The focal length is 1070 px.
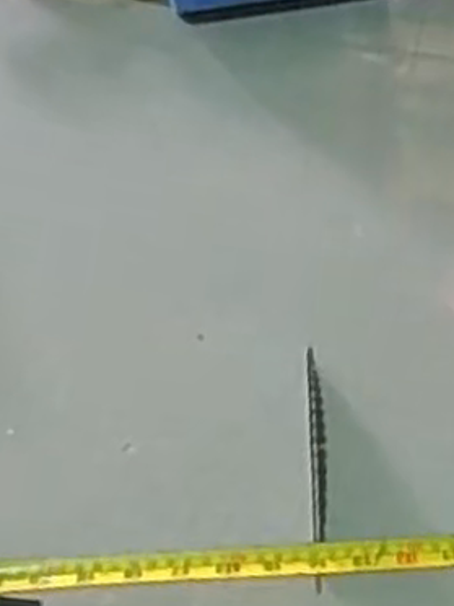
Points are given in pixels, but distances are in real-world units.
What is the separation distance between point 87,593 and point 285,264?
24.8 cm

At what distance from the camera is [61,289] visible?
0.739m

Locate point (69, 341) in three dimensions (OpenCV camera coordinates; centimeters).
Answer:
(-10.1, 2.3, 71.8)

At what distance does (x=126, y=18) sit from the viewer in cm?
88.7

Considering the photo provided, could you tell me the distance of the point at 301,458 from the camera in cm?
67.3

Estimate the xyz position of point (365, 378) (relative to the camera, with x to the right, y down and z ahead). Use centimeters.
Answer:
(8.9, 4.8, 69.5)

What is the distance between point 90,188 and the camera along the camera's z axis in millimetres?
782

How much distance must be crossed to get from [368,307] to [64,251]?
21.3 cm

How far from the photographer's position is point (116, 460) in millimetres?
679

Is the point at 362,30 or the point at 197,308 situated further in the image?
the point at 362,30

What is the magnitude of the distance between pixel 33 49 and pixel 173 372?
1.042 ft

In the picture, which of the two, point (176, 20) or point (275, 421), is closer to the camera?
point (275, 421)

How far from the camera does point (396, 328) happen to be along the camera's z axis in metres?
0.708

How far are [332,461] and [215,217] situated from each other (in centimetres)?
20.1

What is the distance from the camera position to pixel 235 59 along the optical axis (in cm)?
85.3

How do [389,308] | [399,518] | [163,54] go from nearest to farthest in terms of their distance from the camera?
[399,518], [389,308], [163,54]

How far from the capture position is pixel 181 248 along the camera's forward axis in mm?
758

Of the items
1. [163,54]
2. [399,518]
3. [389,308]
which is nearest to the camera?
[399,518]

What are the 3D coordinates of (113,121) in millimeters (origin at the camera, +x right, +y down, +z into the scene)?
(-87, -139, 819)

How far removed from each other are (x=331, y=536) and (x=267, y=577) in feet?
0.153

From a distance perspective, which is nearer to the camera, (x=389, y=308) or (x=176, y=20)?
(x=389, y=308)

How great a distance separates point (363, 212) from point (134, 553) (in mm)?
278

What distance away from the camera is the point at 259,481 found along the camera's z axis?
0.667m
